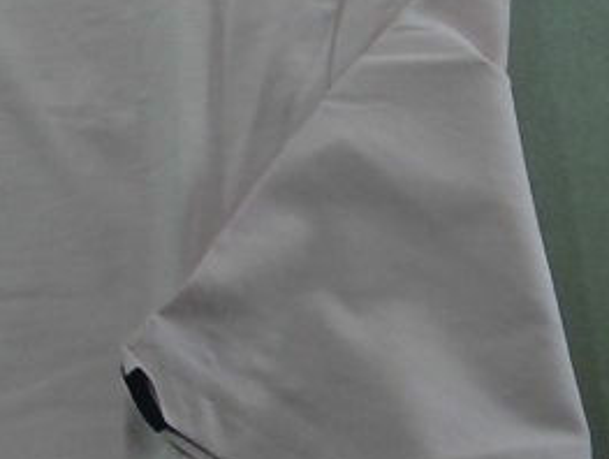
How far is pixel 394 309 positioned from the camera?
286mm

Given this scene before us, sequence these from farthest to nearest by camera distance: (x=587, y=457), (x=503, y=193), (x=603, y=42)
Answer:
1. (x=603, y=42)
2. (x=503, y=193)
3. (x=587, y=457)

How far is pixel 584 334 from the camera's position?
28.5 cm

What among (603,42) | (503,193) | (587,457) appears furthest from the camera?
(603,42)

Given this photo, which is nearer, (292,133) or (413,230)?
(413,230)

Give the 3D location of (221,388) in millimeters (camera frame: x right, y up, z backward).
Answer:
(-22, -42, -289)

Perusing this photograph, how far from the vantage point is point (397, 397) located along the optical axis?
277 millimetres

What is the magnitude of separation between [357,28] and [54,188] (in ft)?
0.340

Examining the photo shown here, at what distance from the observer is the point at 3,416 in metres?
0.305

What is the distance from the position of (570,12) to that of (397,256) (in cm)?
9.1

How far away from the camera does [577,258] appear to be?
291 millimetres

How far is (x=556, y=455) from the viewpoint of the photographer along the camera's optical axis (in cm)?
26.5

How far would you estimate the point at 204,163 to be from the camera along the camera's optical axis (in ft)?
1.038

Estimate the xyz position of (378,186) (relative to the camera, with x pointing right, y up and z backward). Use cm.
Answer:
(2.0, 1.2, -29.7)

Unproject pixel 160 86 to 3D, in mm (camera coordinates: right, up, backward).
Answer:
(-44, 44, -327)

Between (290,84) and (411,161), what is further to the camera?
(290,84)

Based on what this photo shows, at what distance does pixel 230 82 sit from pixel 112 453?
0.113 metres

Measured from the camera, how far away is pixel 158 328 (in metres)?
0.291

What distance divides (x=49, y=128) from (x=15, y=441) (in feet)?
0.309

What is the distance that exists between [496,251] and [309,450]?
0.071 metres

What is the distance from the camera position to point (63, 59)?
336mm

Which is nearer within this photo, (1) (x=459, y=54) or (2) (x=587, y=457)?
(2) (x=587, y=457)

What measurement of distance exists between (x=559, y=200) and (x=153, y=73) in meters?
0.127
